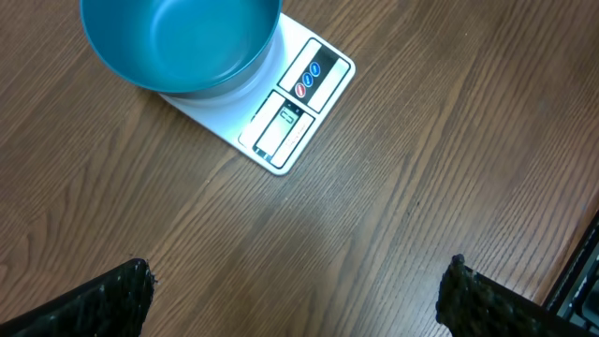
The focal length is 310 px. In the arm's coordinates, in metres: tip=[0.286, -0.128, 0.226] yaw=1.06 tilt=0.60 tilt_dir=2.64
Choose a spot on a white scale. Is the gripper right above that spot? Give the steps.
White scale: pixel (267, 116)
Where the gripper would land: (301, 233)
Error right in the image ≈ -0.037 m
Error up in the image ≈ 0.120 m
Image right, in the arm's axes = (cos(yaw), sin(yaw)) = (cos(1.06), sin(1.06)) = (0.489, 0.872)
Image up, in the arm's axes = (-sin(yaw), cos(yaw)) = (-0.872, 0.489)
Move = error right · image right + error up · image up = -0.037 · (0.489, 0.872) + 0.120 · (-0.872, 0.489) = (-0.123, 0.026) m
New position = tip + move = (0.286, -0.128) + (-0.123, 0.026) = (0.163, -0.102) m
Length of the move = √((-0.123)² + 0.026²) = 0.126 m
Lined up (within 0.02 m)? 0.126 ≥ 0.02, so no
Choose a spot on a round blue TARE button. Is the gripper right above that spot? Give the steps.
Round blue TARE button: pixel (306, 79)
Where the gripper would land: (301, 233)
Error right in the image ≈ 0.005 m
Error up in the image ≈ 0.163 m
Image right, in the arm's axes = (cos(yaw), sin(yaw)) = (cos(1.06), sin(1.06)) = (0.489, 0.872)
Image up, in the arm's axes = (-sin(yaw), cos(yaw)) = (-0.872, 0.489)
Move = error right · image right + error up · image up = 0.005 · (0.489, 0.872) + 0.163 · (-0.872, 0.489) = (-0.140, 0.084) m
New position = tip + move = (0.286, -0.128) + (-0.140, 0.084) = (0.146, -0.044) m
Length of the move = √((-0.140)² + 0.084²) = 0.163 m
Lined up (within 0.02 m)? 0.163 ≥ 0.02, so no
